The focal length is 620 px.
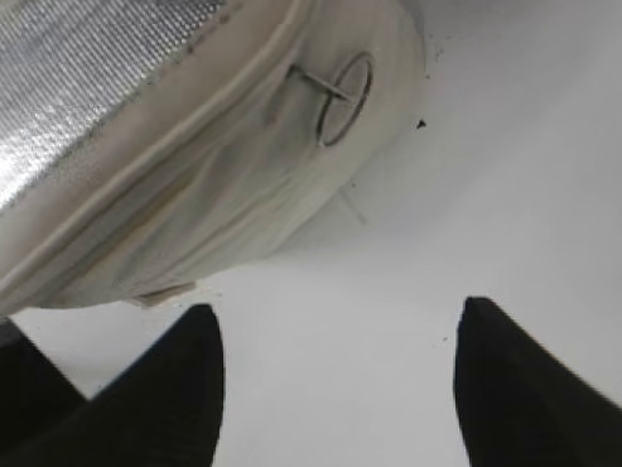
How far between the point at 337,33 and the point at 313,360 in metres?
0.145

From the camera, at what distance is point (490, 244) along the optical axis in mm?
235

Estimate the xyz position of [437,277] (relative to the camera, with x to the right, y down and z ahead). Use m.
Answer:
(0.050, 0.017, 0.242)

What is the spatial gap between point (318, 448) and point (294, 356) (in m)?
0.039

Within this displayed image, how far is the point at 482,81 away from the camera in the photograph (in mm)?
233

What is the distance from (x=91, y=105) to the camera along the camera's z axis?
0.445ft

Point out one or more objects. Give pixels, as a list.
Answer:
- bag (192, 133)

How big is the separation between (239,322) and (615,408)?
200 mm

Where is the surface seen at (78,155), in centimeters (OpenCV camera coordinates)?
(-5.0, -1.7, 13.8)

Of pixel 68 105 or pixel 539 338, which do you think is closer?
pixel 68 105

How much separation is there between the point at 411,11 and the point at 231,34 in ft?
0.440

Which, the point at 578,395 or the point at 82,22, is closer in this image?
the point at 578,395

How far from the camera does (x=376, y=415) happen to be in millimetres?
251

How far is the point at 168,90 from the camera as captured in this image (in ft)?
0.429

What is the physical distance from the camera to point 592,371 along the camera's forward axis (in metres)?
0.226

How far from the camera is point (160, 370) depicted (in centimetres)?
9.3

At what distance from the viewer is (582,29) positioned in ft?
0.726

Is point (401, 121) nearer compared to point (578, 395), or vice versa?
point (578, 395)
